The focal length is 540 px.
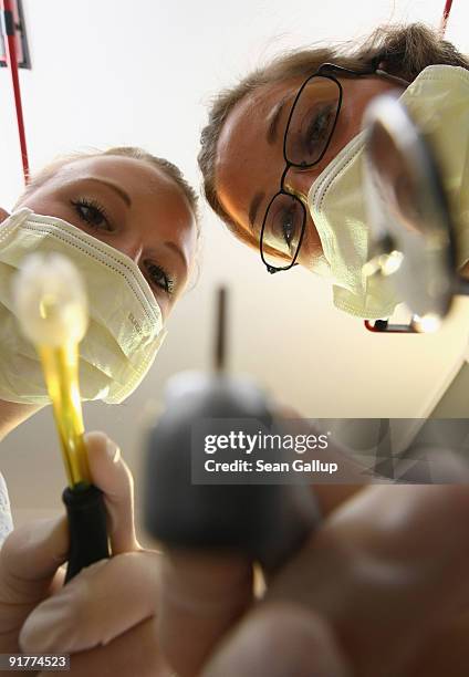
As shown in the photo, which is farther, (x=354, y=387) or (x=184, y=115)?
(x=184, y=115)

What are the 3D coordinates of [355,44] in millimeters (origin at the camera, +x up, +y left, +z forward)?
(312, -129, 576)

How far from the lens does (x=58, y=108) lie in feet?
1.90

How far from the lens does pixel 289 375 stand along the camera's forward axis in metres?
0.33

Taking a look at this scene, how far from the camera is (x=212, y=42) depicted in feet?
1.94

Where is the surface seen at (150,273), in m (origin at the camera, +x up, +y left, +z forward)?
(0.05, 0.07, 0.45)

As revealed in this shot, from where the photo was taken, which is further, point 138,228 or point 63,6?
point 63,6

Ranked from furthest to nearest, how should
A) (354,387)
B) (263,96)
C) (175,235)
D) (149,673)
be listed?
(263,96)
(175,235)
(354,387)
(149,673)

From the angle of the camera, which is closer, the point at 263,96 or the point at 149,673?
the point at 149,673

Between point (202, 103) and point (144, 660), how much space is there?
53 cm

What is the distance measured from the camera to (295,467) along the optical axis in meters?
0.22

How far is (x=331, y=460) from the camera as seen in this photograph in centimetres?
24

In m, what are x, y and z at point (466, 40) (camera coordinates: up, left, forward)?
(0.32, -0.25, 0.58)

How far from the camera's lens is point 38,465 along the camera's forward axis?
34 cm

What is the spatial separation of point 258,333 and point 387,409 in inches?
4.0

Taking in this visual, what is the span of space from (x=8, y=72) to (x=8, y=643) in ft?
1.79

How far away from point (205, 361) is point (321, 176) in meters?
0.28

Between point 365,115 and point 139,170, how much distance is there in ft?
0.67

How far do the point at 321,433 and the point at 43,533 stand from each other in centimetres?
15

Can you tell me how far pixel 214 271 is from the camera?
49 centimetres

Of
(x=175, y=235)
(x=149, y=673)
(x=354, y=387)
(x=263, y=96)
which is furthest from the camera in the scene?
(x=263, y=96)

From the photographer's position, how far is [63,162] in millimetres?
540

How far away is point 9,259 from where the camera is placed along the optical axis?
406mm
